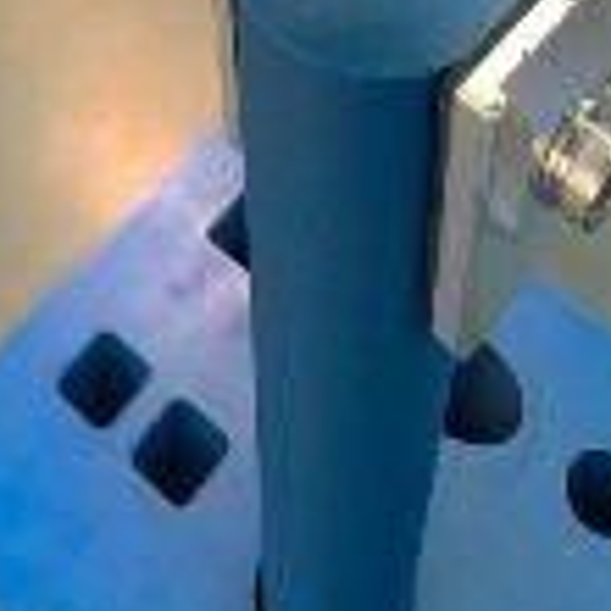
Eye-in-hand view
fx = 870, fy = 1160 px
nearer of the point at x=41, y=291 and the point at x=419, y=286:
The point at x=419, y=286
the point at x=436, y=569 depth from viewpoint:
238 mm
measured depth of the point at x=530, y=158:
109 mm
the point at x=530, y=158 ↔ the point at x=258, y=69 distance:
37 mm
farther of the point at x=236, y=336 and the point at x=258, y=69:
The point at x=236, y=336
estimated 3D distance, the point at x=236, y=336 to the point at x=419, y=286:
150 mm
measured distance the point at x=436, y=569 to the point at x=41, y=291:
193 mm
the point at x=208, y=224 camera distance:
302 mm
